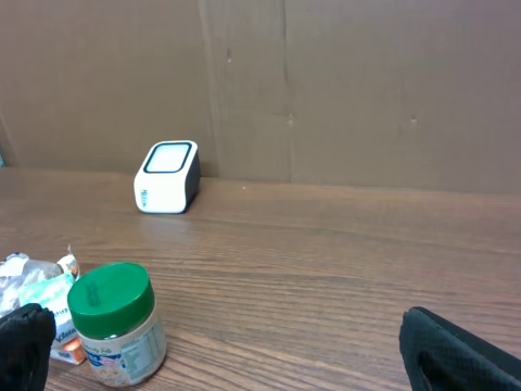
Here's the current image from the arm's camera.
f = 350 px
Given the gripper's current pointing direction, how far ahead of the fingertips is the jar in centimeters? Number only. 12.5
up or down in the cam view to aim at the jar down
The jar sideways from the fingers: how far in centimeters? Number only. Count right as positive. -9.0
